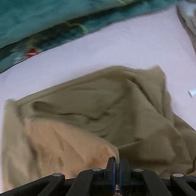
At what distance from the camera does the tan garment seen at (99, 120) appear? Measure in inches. 14.1 in
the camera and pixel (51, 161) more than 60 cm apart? no
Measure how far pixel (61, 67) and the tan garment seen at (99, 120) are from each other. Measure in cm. 18.1 cm
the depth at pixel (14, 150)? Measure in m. 0.336 m
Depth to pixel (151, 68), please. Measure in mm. 414 mm
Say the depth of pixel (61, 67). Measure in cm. 45.2 cm
